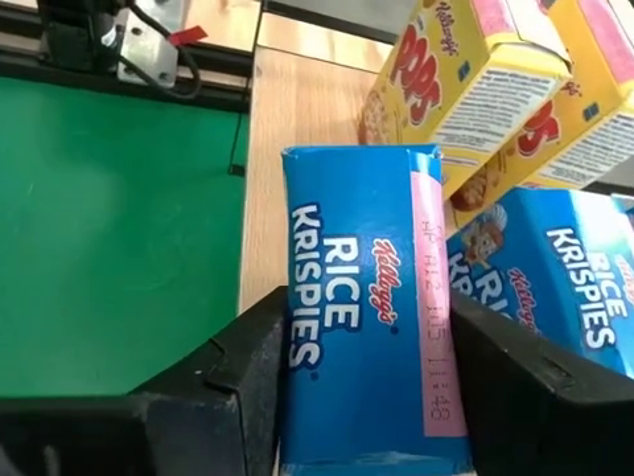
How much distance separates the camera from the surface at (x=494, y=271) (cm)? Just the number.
13.7

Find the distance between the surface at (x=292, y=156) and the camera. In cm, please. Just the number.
9.8

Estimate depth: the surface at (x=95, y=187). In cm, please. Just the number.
36.7

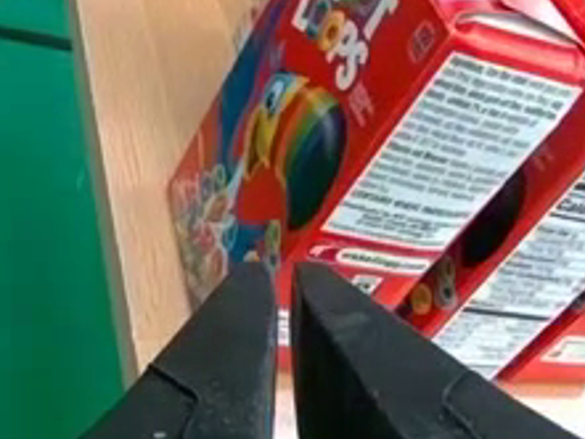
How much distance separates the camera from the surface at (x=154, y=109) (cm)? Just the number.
31.1

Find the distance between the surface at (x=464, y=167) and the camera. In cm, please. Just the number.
19.7

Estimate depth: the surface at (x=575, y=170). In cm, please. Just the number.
20.8

